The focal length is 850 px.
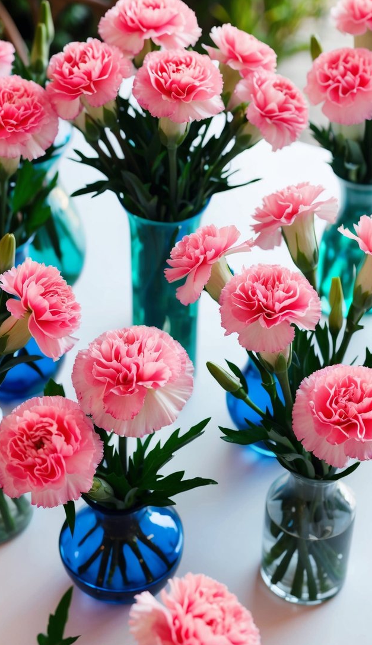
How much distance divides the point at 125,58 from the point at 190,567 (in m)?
0.48

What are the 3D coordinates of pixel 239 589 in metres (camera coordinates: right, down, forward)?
(0.05, 0.24, 0.76)

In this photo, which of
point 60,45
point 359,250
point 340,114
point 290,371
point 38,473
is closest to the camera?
point 38,473

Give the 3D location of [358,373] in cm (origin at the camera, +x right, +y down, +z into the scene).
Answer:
(12, 3, 58)

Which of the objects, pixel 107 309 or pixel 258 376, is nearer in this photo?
pixel 258 376

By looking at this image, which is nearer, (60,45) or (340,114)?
(340,114)

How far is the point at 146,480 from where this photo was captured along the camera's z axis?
2.16 feet

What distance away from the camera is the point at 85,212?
1.21 meters

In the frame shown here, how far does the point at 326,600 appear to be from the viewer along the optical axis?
0.75 m

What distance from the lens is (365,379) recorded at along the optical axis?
578 millimetres

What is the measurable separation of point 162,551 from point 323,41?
8.48 ft

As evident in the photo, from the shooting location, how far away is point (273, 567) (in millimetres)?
745

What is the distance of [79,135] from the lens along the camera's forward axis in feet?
4.29

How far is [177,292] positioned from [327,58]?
0.35 m

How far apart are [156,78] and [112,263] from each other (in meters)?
0.42

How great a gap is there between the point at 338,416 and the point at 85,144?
0.84m

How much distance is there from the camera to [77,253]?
1048mm

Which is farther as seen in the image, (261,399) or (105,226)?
(105,226)

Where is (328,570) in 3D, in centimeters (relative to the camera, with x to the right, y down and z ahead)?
(12, 21, 73)

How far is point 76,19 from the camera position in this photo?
292 cm

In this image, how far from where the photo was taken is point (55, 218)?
100cm

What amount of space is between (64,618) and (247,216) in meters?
0.74

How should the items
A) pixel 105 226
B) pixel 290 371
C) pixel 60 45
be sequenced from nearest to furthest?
pixel 290 371 → pixel 105 226 → pixel 60 45
